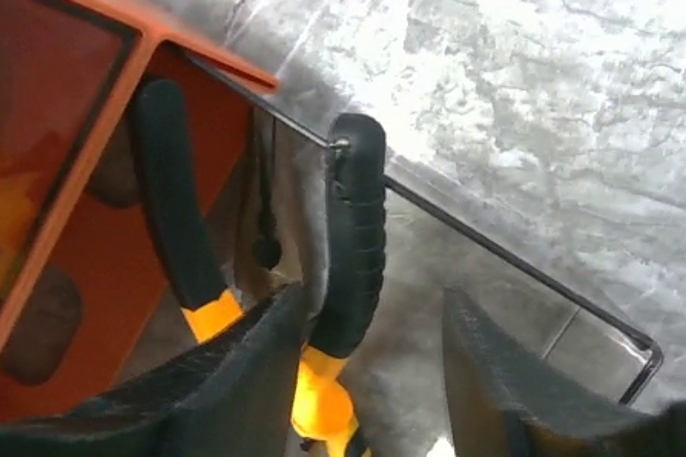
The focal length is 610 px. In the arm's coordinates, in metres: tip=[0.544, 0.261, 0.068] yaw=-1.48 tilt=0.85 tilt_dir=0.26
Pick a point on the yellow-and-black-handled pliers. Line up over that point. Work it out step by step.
Yellow-and-black-handled pliers: at (203, 305)
Going straight down, the gripper lands at: (369, 300)
Gap right in the picture ~ -0.041 m
Gap up in the picture ~ -0.002 m
Picture right, in the arm's axes = (cos(yaw), sin(yaw)) = (cos(-1.48), sin(-1.48)) = (0.091, -0.996)
Picture up, in the arm's axes = (-sin(yaw), cos(yaw)) = (0.996, 0.091)
Move = gap right * picture right + gap up * picture up = -0.041 * (0.091, -0.996) + (-0.002) * (0.996, 0.091) = (-0.006, 0.041) m
Target = tip + move = (0.544, 0.261) + (-0.006, 0.041) = (0.538, 0.302) m
Distance to move = sqrt((-0.006)**2 + 0.041**2) = 0.041 m
Lined up before moving (within 0.02 m)? 0.041 >= 0.02, so no
